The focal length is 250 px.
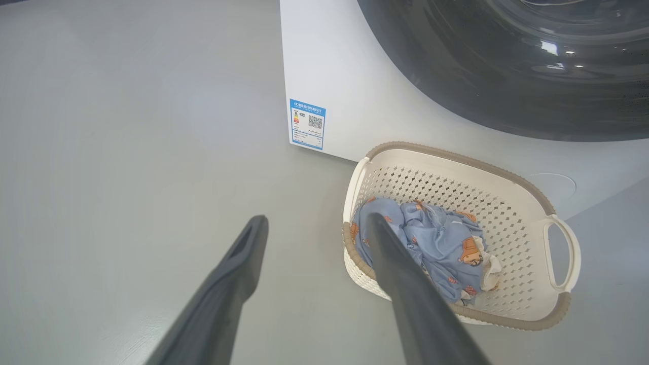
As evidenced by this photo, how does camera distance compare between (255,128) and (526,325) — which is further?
(255,128)

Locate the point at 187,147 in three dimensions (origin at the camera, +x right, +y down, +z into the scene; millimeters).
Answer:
(-279, -59, 521)

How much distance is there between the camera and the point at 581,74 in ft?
0.786

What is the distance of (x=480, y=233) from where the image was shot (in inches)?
17.12

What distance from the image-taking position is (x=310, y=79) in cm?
38.7

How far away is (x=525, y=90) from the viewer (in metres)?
0.265

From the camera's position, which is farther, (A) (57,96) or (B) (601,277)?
(A) (57,96)

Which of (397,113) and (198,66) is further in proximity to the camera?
(198,66)

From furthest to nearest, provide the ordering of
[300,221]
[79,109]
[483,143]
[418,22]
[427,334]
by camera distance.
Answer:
[79,109]
[300,221]
[483,143]
[418,22]
[427,334]

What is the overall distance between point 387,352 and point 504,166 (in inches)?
13.31

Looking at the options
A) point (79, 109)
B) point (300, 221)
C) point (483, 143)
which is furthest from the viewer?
point (79, 109)

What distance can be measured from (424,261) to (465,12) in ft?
1.053

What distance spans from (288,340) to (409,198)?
1.005 ft

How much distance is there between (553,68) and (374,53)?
0.189 meters

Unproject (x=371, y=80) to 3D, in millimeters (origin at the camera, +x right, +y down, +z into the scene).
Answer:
(67, -134, 352)

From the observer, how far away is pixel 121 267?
0.389 metres

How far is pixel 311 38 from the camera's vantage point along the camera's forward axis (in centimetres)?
33.2

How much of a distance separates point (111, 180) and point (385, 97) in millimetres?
513

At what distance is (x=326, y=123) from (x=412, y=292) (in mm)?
404

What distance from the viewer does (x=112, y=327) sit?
1.134 feet

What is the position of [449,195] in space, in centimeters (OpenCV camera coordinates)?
(22.0, 3.3, 43.8)

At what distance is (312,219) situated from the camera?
0.457m

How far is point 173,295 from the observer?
375mm
